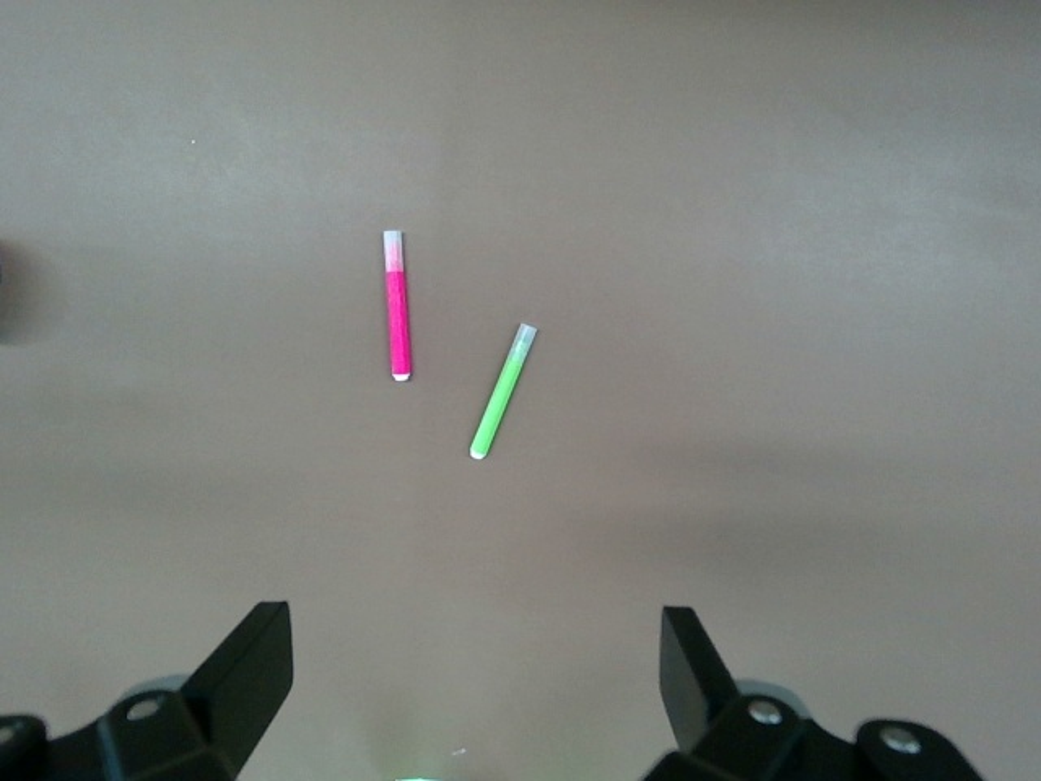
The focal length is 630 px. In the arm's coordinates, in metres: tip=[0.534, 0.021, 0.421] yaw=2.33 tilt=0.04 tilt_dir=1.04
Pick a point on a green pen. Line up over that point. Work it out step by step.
Green pen: at (503, 392)
Spot straight below the gripper: (503, 388)
Error right in the picture ≈ 0.000 m
Error up in the picture ≈ -0.004 m
Picture right, in the arm's axes = (cos(yaw), sin(yaw)) = (cos(2.33), sin(2.33)) = (-0.688, 0.725)
Picture up, in the arm's axes = (-sin(yaw), cos(yaw)) = (-0.725, -0.688)
Move = error right × picture right + error up × picture up = 0.000 × (-0.688, 0.725) + (-0.004) × (-0.725, -0.688) = (0.003, 0.003) m
Target = tip + move = (0.534, 0.021) + (0.003, 0.003) = (0.537, 0.024) m
Length of the move = √(0.003² + 0.003²) = 0.004 m
Lined up already (within 0.02 m)? 0.004 < 0.02, so yes
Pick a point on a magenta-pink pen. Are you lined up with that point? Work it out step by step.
Magenta-pink pen: at (397, 306)
Spot straight below the gripper: (503, 388)
Error right in the picture ≈ -0.093 m
Error up in the picture ≈ 0.075 m
Picture right, in the arm's axes = (cos(yaw), sin(yaw)) = (cos(2.33), sin(2.33)) = (-0.688, 0.725)
Picture up, in the arm's axes = (-sin(yaw), cos(yaw)) = (-0.725, -0.688)
Move = error right × picture right + error up × picture up = -0.093 × (-0.688, 0.725) + 0.075 × (-0.725, -0.688) = (0.010, -0.119) m
Target = tip + move = (0.534, 0.021) + (0.010, -0.119) = (0.544, -0.098) m
Length of the move = √(0.010² + (-0.119)²) = 0.119 m
Lined up (within 0.02 m)? 0.119 ≥ 0.02, so no
